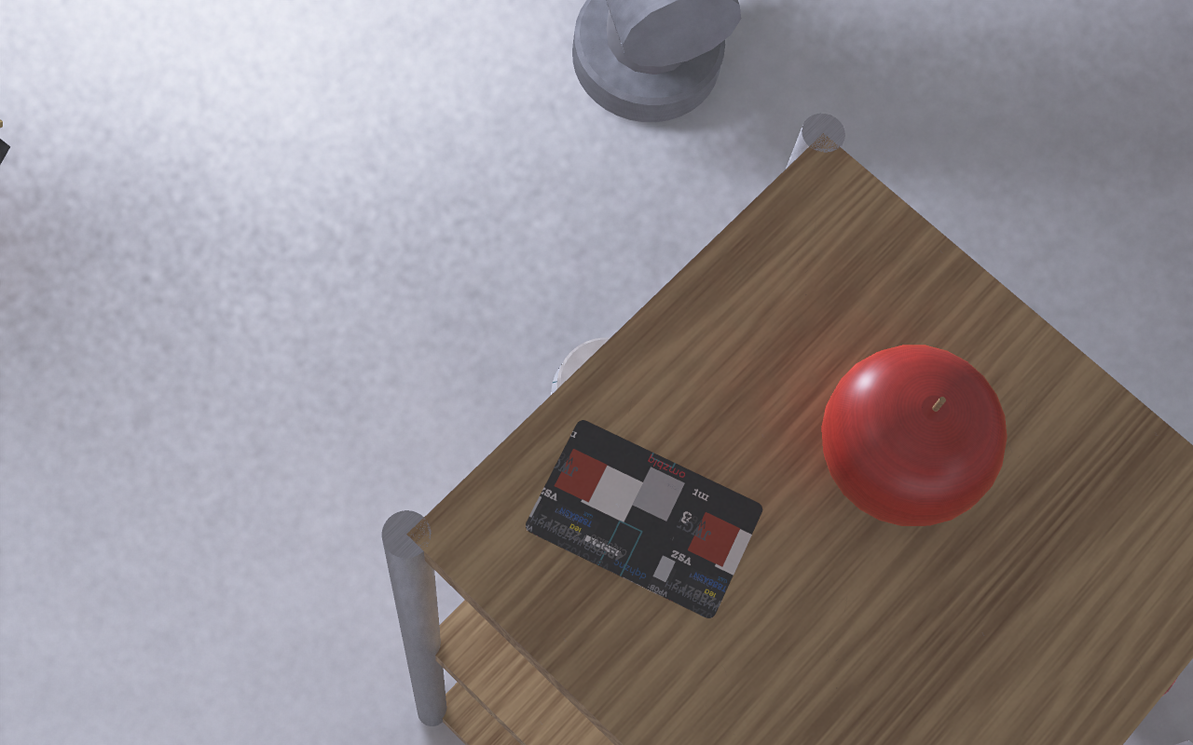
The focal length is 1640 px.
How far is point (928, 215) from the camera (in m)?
1.277
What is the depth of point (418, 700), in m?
1.023
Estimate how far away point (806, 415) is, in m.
0.699
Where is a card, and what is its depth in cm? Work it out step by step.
Location: (645, 519)
Opposite edges: (551, 473), (738, 563)
Size in pixels = √((738 − 551)² + (563 − 473)²) = 208 px
True size ≈ 8.6 cm
Distance from the camera = focal length × true size ÷ size in pixels = 1640 × 8.6 ÷ 208 = 67.8 cm
